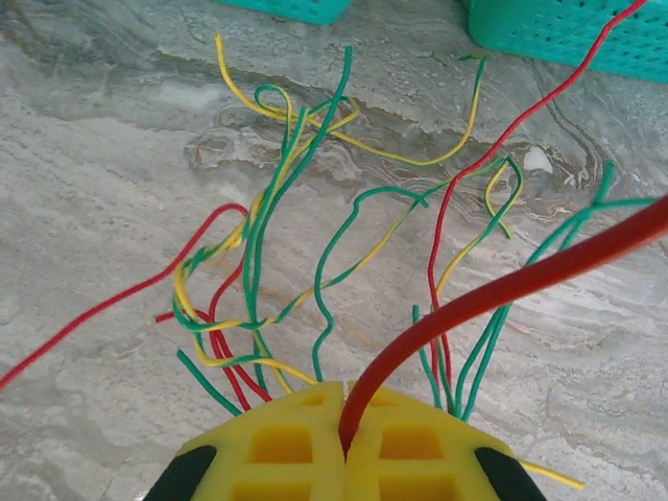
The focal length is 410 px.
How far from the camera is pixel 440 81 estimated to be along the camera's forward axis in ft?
0.888

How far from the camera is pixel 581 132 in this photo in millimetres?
284

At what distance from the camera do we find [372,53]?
10.45 inches

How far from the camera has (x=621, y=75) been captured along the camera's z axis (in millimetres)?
295

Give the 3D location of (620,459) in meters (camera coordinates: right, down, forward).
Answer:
(0.177, 0.131, 0.255)

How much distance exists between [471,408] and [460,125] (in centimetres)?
17.8

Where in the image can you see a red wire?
(500, 291)

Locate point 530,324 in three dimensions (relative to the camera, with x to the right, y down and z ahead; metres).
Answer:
(0.121, 0.046, 0.258)

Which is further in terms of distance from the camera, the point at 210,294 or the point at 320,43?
the point at 320,43

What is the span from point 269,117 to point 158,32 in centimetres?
8.4

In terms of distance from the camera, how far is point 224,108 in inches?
9.62

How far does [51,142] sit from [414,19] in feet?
0.778

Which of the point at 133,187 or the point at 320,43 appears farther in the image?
the point at 320,43

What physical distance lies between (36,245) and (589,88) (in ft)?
1.205

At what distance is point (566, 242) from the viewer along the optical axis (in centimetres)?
26.9

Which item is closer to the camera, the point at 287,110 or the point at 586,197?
the point at 287,110

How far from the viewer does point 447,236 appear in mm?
257

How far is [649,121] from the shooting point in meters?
0.295
